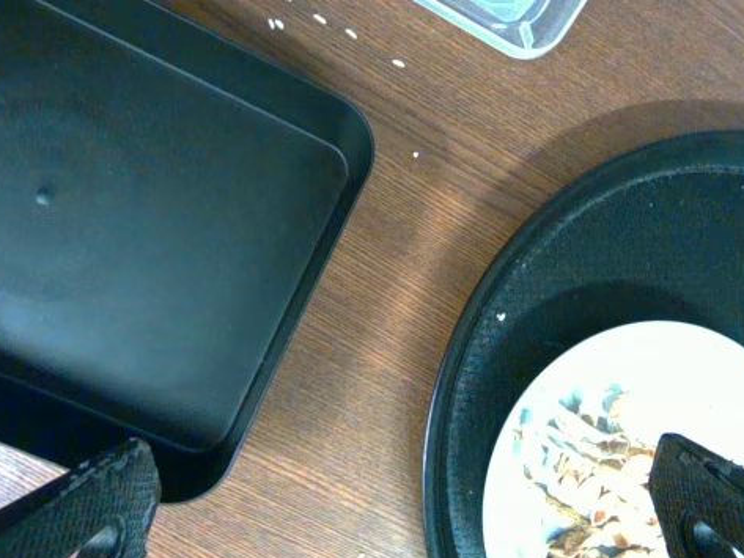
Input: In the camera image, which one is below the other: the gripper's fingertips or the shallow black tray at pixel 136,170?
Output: the gripper's fingertips
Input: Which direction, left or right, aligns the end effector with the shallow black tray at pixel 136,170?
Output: left
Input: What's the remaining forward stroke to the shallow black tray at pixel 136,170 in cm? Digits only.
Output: 17.4
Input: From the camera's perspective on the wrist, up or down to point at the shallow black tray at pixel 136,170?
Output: up
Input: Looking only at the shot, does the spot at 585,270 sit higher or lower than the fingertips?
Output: higher
